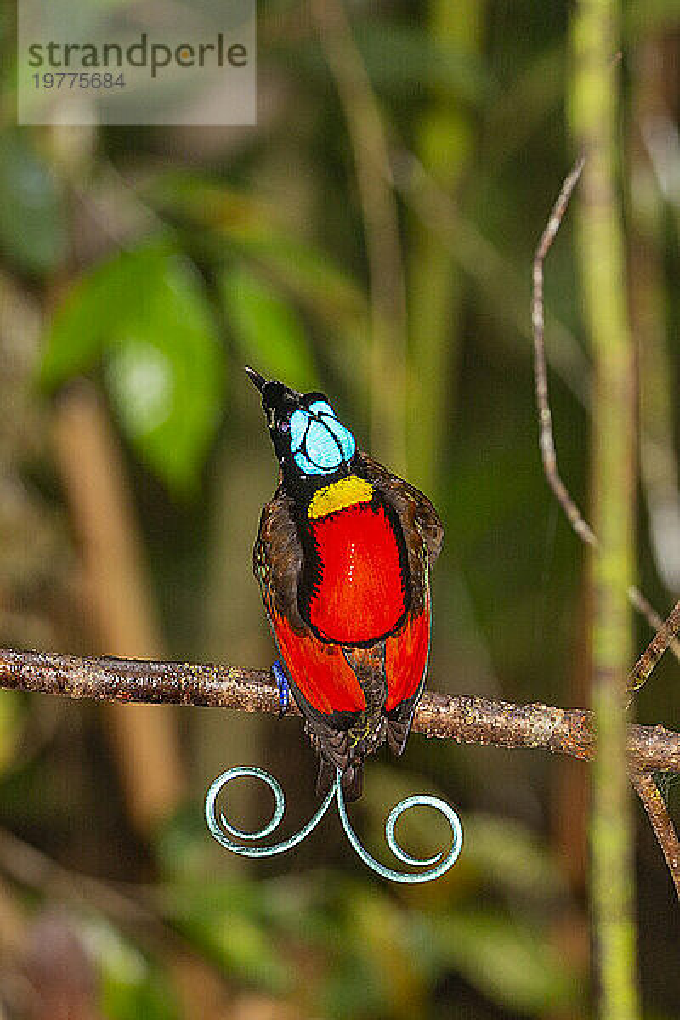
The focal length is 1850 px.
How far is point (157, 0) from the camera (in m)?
1.22
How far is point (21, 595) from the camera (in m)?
1.25
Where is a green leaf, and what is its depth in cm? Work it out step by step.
Position in the image: (147, 356)
Edges: (107, 262), (196, 483)
Apparent size = √((196 - 107)² + (483 - 262)²) = 238 px
Real size ≈ 11.7 cm
Depth = focal length × real size / apparent size = 1850 × 11.7 / 238 = 90.9 cm
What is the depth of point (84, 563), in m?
1.27
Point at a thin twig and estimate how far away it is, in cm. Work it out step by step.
Position in the image: (543, 364)
Edges: (577, 164), (587, 544)
Apparent size = √((587 - 577)² + (544 - 164)²) = 380 px
Real size ≈ 11.5 cm
Depth = focal length × real size / apparent size = 1850 × 11.5 / 380 = 56.0 cm
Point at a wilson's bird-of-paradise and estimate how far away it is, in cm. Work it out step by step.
Position in the image: (342, 583)
Edges: (315, 393), (359, 794)
Apparent size = √((359 - 315)² + (794 - 393)²) = 403 px
Real size ≈ 11.8 cm
Depth = focal length × real size / apparent size = 1850 × 11.8 / 403 = 54.2 cm
